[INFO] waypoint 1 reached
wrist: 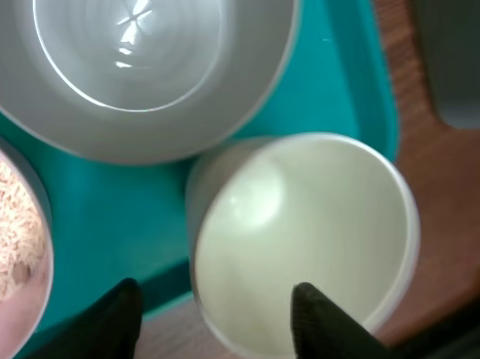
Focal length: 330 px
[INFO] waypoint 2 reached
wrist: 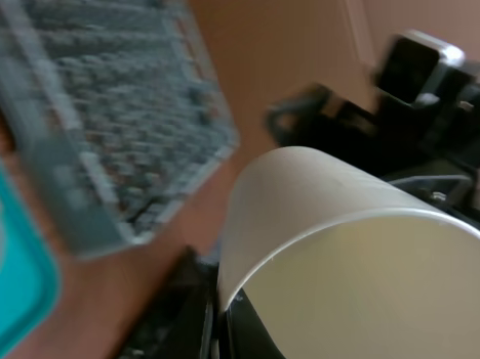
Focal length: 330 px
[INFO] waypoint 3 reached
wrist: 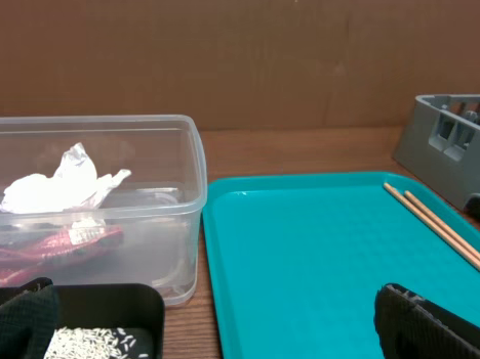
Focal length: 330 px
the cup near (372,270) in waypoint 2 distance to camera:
0.139 metres.
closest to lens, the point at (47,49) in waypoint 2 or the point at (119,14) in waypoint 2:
The point at (47,49) in waypoint 2.
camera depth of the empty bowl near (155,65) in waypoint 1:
0.160 metres.
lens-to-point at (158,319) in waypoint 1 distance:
0.191 metres.
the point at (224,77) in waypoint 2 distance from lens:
0.933 metres.
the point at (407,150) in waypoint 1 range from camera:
0.217 metres.
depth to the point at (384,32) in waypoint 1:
0.196 metres.
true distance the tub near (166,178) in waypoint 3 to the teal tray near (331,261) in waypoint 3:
0.217 metres.
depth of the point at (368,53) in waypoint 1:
0.181 metres.
